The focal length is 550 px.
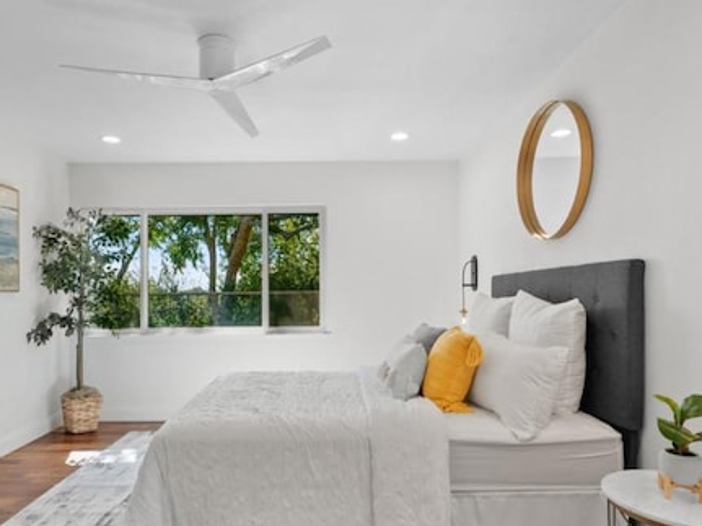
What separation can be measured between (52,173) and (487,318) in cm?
397

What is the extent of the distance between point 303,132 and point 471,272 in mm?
1857

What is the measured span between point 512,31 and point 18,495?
375 cm

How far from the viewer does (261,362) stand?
200 inches

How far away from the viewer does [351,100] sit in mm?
3634

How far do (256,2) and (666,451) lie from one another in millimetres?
2296

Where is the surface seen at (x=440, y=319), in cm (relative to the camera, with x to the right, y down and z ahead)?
(84, 55, 525)

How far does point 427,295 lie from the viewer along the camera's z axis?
5266 millimetres

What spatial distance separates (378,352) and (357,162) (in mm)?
1825

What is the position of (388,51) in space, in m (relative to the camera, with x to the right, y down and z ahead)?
(0.19, -1.09, 2.93)

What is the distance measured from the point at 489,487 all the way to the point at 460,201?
3374 millimetres

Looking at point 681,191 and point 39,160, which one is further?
point 39,160

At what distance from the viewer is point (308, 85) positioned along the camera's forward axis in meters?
3.36

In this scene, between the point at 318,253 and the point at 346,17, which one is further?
the point at 318,253

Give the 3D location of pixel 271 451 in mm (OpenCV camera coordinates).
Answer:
(-331, 780, 2198)

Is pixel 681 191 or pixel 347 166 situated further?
pixel 347 166

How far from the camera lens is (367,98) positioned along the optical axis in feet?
11.8

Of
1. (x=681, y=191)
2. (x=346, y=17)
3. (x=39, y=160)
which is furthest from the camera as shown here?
(x=39, y=160)

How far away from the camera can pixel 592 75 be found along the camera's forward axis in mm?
2833

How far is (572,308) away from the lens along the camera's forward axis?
2.58 metres

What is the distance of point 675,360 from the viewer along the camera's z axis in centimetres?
218

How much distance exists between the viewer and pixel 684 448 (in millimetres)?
1685

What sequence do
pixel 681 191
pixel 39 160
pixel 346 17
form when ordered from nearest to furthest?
pixel 681 191, pixel 346 17, pixel 39 160
